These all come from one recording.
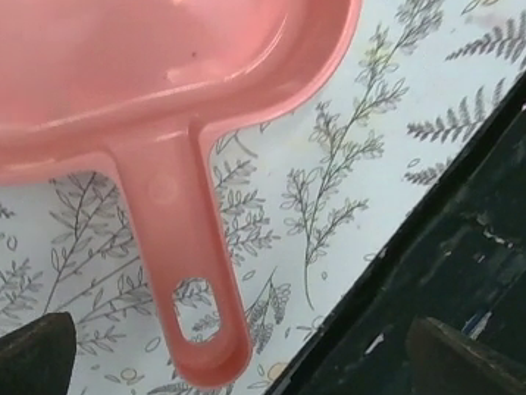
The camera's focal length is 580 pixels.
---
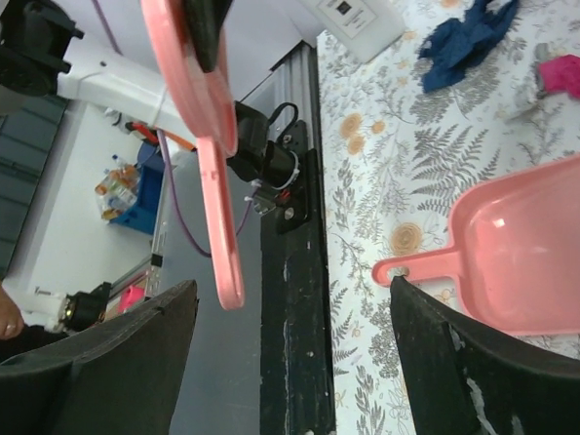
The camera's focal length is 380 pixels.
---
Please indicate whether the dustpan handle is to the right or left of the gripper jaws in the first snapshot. Left.
